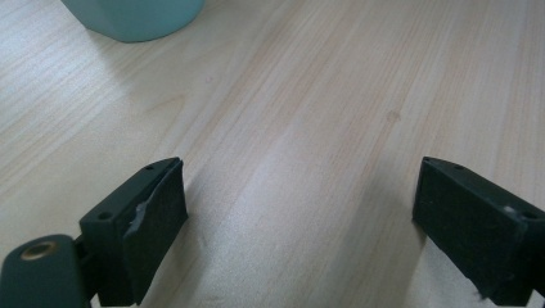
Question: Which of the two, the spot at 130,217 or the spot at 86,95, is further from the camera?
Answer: spot at 86,95

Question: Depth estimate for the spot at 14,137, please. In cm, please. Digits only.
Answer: 11.8

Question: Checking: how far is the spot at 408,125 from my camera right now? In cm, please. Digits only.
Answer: 12.3

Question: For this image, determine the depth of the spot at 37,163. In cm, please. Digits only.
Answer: 11.2

